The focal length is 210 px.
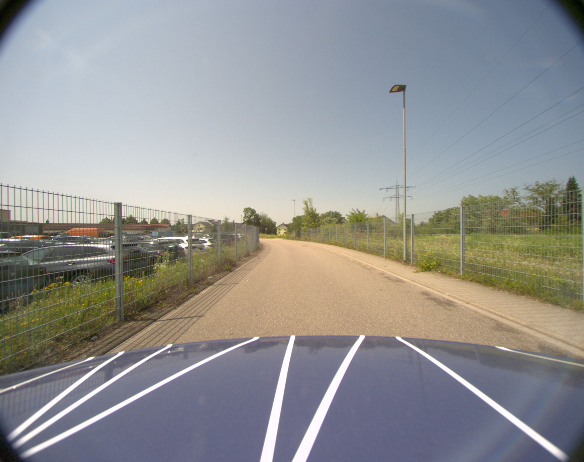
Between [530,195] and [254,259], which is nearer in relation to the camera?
[254,259]

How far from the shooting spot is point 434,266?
7.07 metres

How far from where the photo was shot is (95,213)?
3173 mm

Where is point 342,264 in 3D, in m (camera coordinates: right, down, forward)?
(2.40, 1.51, 9.98)

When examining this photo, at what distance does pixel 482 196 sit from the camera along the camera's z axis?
35.5 metres

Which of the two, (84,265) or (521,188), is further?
(521,188)

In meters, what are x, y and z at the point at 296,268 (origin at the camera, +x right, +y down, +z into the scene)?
(0.16, 1.59, 9.22)

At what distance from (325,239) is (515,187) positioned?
69.7 meters

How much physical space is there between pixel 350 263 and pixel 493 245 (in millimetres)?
12710

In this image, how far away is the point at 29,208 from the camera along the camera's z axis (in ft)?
7.75

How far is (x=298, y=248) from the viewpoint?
20463mm

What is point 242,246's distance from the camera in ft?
40.9

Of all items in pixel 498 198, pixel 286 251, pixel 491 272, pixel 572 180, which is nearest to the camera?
pixel 491 272

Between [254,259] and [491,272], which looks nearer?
[491,272]

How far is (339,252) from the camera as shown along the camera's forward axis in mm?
15008

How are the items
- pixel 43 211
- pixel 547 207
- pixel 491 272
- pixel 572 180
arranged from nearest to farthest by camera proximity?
pixel 43 211, pixel 547 207, pixel 491 272, pixel 572 180

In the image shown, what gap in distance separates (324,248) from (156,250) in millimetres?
15756

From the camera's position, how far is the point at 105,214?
338cm

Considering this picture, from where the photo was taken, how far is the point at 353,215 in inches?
1260

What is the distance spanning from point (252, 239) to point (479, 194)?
145ft

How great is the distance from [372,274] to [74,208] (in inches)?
308

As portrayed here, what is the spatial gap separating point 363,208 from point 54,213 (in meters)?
31.5

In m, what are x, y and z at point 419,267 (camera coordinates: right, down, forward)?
(4.79, 1.30, 7.79)
